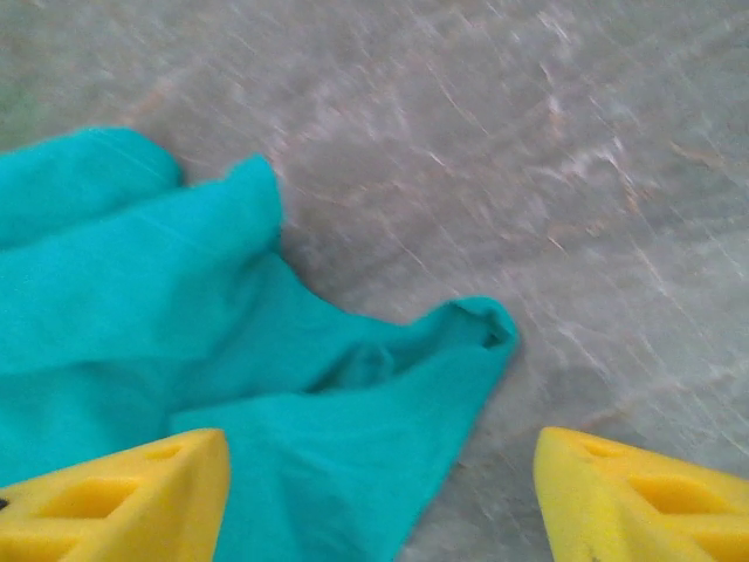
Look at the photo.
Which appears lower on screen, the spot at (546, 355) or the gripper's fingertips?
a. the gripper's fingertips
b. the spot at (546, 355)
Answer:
a. the gripper's fingertips
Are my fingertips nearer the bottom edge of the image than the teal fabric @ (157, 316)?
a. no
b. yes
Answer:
b. yes
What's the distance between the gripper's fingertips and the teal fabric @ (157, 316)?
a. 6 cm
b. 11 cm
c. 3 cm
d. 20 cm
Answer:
b. 11 cm
